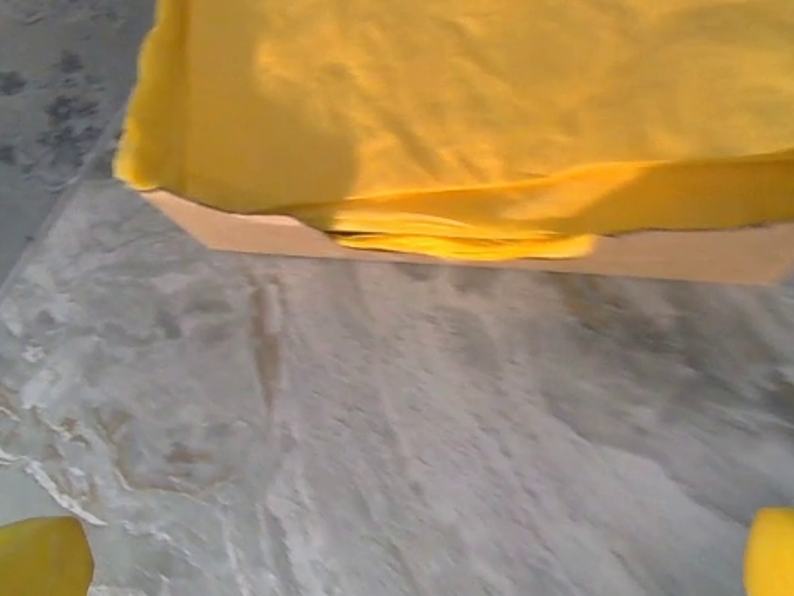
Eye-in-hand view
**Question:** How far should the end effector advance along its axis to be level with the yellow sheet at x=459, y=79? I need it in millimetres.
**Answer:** approximately 145 millimetres

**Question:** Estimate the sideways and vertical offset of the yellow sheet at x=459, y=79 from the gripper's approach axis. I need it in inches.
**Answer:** 0.6 inches right and 1.9 inches up

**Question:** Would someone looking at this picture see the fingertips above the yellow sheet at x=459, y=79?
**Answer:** no

